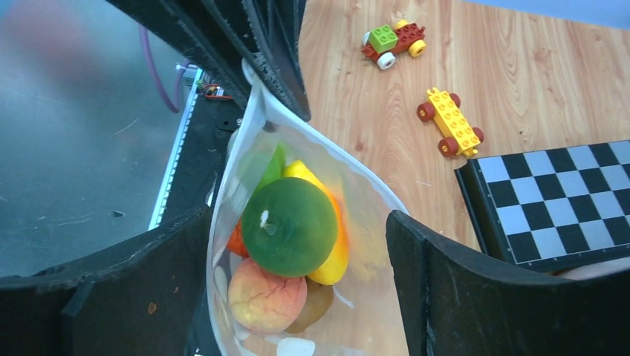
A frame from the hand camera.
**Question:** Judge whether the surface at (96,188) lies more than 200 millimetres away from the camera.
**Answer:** Yep

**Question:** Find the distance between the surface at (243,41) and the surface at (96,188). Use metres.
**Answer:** 0.386 metres

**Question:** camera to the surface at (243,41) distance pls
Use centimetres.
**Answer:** 11.2 centimetres

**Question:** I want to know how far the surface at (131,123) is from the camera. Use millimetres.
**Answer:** 437 millimetres

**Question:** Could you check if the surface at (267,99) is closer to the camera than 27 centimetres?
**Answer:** Yep

